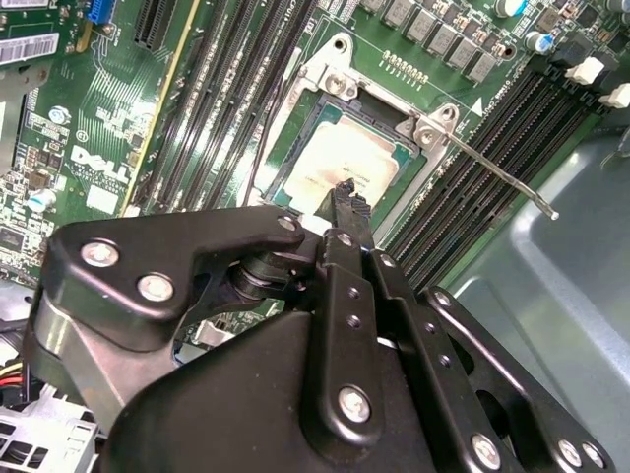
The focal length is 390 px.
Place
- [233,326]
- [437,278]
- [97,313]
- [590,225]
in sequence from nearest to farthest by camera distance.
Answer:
[97,313] < [590,225] < [437,278] < [233,326]

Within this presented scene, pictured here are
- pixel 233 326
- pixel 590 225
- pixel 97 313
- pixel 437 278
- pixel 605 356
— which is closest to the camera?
pixel 97 313

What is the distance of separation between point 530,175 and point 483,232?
0.034m

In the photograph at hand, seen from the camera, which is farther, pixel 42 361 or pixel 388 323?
pixel 388 323

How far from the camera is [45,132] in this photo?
17.2cm

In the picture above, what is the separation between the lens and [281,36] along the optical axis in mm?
153

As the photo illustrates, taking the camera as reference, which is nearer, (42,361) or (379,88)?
(42,361)

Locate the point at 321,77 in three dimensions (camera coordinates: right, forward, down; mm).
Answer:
(3, 160, -64)

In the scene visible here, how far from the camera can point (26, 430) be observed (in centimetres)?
21.8

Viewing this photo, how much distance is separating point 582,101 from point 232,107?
145 mm

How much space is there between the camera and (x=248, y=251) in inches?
4.04

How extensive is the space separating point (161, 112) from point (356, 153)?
0.265 ft

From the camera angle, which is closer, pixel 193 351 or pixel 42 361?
pixel 42 361

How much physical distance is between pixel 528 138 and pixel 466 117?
0.030 metres

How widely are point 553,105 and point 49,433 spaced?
31.3cm

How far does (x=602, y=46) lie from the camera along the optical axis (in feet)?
0.520

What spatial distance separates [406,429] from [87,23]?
0.167m

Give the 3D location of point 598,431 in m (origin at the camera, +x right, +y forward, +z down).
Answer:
(0.094, 0.127, 0.065)

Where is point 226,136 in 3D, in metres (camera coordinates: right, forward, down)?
(-0.038, 0.173, -0.043)

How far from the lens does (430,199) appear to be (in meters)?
0.190

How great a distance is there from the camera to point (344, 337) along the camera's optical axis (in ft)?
0.260

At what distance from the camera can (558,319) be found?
0.156 m

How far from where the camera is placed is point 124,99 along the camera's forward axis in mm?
165
